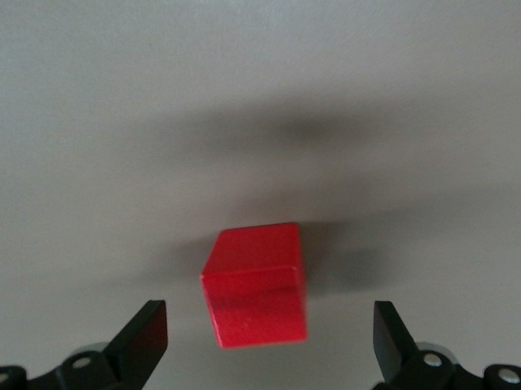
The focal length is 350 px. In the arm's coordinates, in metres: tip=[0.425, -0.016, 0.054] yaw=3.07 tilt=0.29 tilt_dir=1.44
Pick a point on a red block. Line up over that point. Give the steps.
Red block: pixel (252, 274)
Where the gripper would land: (274, 279)
Gap right in the image ~ -0.011 m
Gap up in the image ~ 0.003 m
Image right, in the arm's axes = (cos(yaw), sin(yaw)) = (cos(3.07), sin(3.07)) = (-0.997, 0.072)
Image up, in the arm's axes = (-sin(yaw), cos(yaw)) = (-0.072, -0.997)
Move = gap right * image right + gap up * image up = -0.011 * (-0.997, 0.072) + 0.003 * (-0.072, -0.997) = (0.011, -0.004) m
Target = tip + move = (0.425, -0.016) + (0.011, -0.004) = (0.436, -0.020) m
Length of the move = sqrt(0.011**2 + (-0.004)**2) = 0.012 m
Lined up before moving (within 0.02 m)? 0.012 < 0.02, so yes
